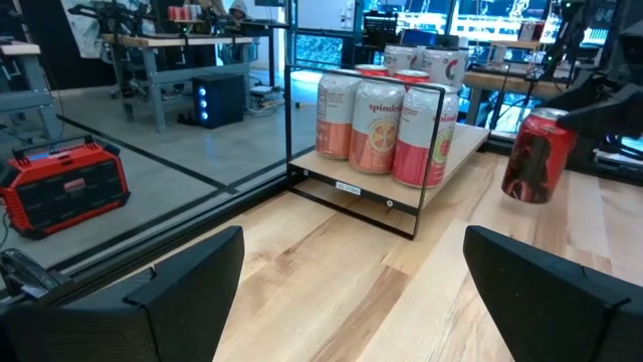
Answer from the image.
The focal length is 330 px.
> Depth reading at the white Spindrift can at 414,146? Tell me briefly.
14.8 in from the camera.
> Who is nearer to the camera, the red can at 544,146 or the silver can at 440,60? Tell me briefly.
the red can
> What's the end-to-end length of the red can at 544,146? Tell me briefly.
4.5 in.
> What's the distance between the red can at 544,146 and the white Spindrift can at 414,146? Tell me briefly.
Best guess: 6.1 in.
